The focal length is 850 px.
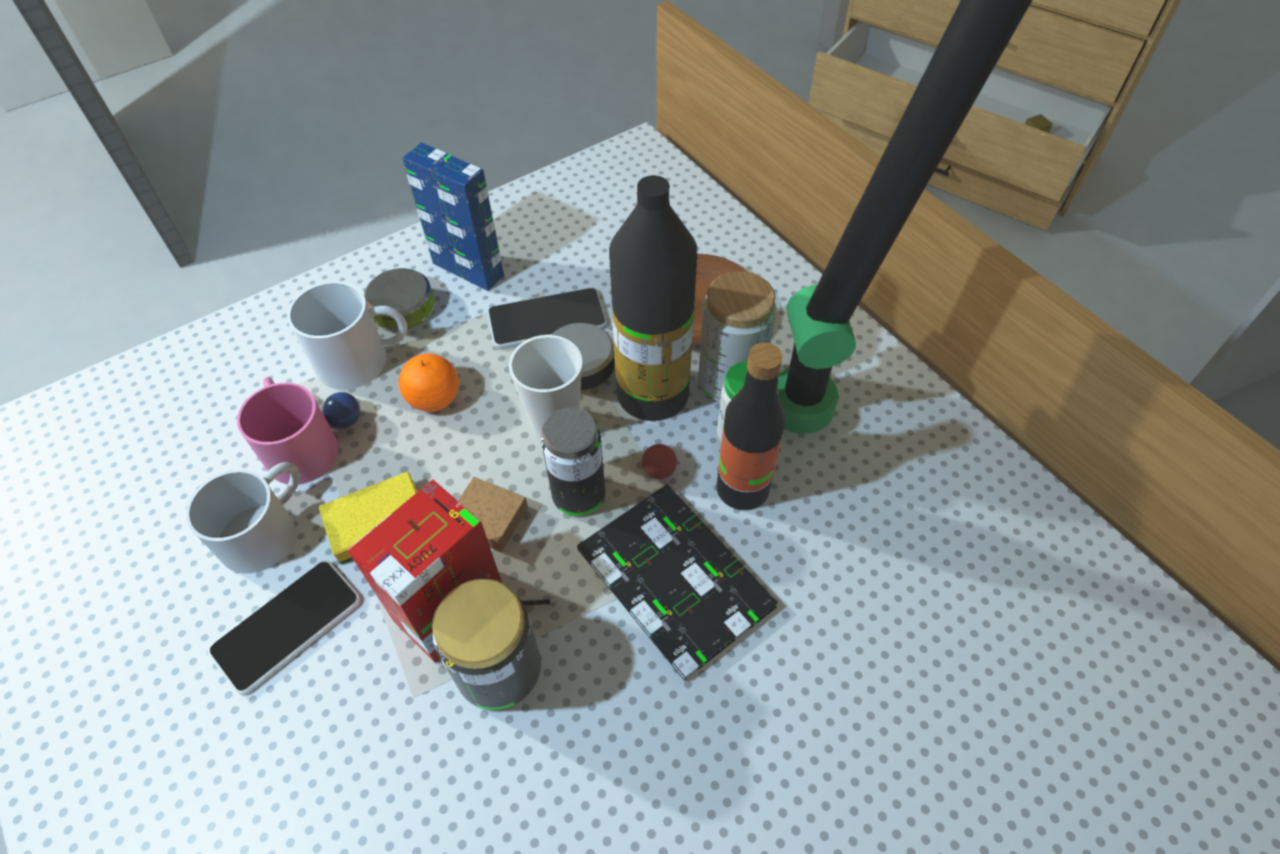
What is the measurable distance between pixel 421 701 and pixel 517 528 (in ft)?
0.665

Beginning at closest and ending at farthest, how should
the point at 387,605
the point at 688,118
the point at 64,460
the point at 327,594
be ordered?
the point at 387,605 → the point at 327,594 → the point at 64,460 → the point at 688,118

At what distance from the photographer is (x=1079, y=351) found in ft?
2.880

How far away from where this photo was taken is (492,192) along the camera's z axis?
124.5 cm

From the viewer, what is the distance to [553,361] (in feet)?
3.156

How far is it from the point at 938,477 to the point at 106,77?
2.846 metres

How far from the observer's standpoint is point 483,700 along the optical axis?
787 millimetres

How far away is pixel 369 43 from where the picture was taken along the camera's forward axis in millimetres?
2738

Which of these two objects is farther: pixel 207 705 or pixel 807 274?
pixel 807 274

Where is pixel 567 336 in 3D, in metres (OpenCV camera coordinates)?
(-0.088, -0.110, 1.038)

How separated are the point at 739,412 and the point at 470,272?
1.573 ft

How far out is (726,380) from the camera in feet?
2.937

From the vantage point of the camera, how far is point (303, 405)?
3.186 ft

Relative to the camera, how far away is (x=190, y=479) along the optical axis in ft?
3.178

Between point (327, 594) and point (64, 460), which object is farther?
point (64, 460)

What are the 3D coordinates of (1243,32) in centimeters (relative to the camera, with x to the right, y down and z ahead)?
(192.8, -126.0, 271.8)

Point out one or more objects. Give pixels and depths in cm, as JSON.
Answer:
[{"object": "mug", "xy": [348, 347], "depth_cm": 98.6}, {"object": "box", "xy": [423, 559], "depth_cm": 73.0}]

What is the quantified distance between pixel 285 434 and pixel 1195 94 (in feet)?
9.071
